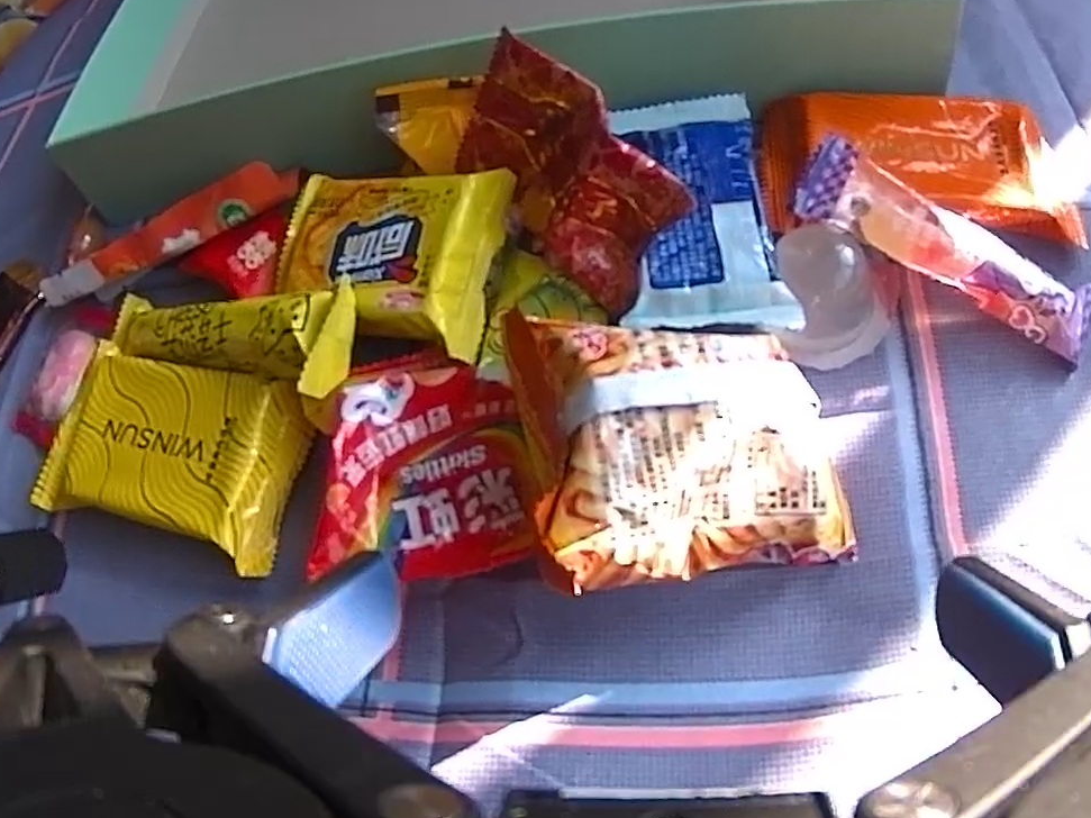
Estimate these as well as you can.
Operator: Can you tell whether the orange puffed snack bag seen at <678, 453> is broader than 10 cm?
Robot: no
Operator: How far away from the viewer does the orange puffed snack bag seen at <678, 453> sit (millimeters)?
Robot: It's roughly 200 mm from the lens.
